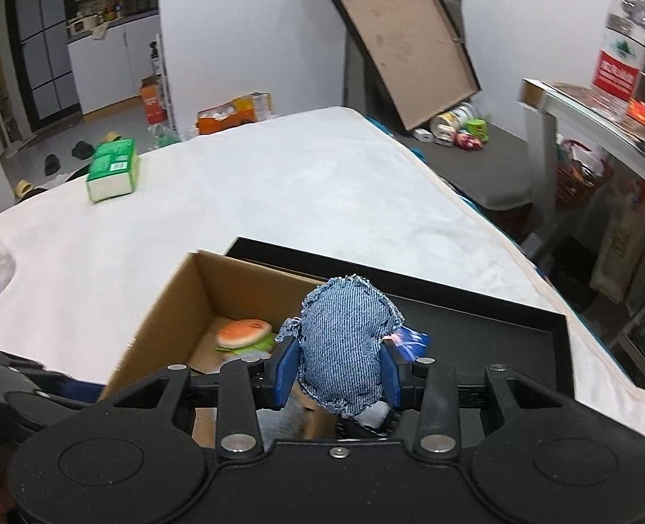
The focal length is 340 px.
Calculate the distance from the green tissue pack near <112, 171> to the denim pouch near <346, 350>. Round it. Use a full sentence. Going straight from the green tissue pack near <112, 171> to the denim pouch near <346, 350> covers 22 in.
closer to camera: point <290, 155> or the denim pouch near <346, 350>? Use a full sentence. In the comparison between point <290, 155> and the denim pouch near <346, 350>, the closer to the camera is the denim pouch near <346, 350>.
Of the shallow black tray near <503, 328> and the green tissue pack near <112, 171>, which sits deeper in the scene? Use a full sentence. Out of the shallow black tray near <503, 328> and the green tissue pack near <112, 171>, the one further from the camera is the green tissue pack.
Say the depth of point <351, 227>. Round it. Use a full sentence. From where the picture was taken, point <351, 227> is about 17 in away.
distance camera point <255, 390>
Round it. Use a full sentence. The estimated depth of point <255, 390> from the camera is 4 in.
